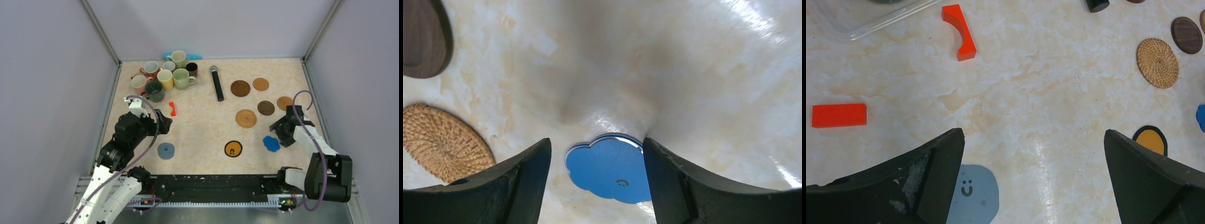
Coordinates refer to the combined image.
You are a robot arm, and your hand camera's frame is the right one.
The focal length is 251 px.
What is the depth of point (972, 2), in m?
0.39
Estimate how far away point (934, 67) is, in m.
0.35
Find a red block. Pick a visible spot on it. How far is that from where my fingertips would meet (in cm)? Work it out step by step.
Where the fingertips would meet: at (1031, 136), depth ≈ 14.9 cm
Red block: at (839, 115), depth ≈ 28.8 cm
Forward = object depth - fingertip depth = 28.8 - 14.9 = 13.9 cm
Right of the fingertips ≈ -22.5 cm
Down from the fingertips ≈ -0.6 cm
Straight-line distance = √(forward² + right² + down²) = √(13.9² + (-22.5)² + (-0.6)²) = 26.5 cm
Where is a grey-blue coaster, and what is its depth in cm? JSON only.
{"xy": [973, 196], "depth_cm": 32.9}
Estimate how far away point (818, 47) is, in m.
0.30
